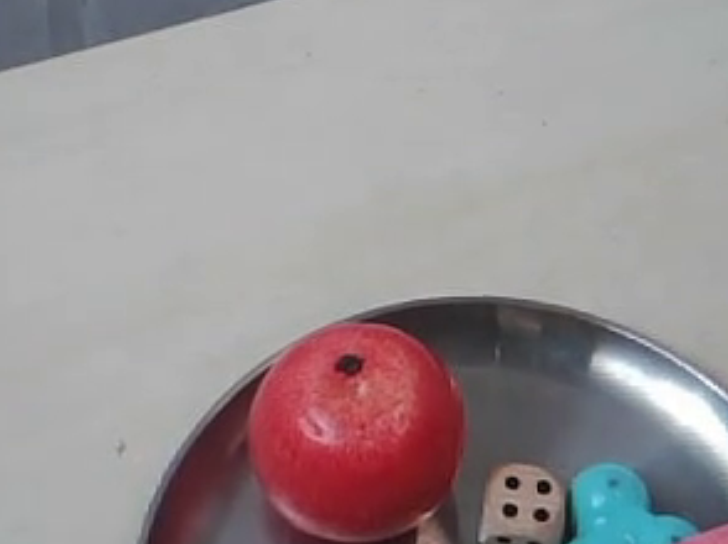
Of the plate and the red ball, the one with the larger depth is the plate.
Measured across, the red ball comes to 3 inches.
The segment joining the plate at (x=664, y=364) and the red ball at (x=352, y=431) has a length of 6 inches.
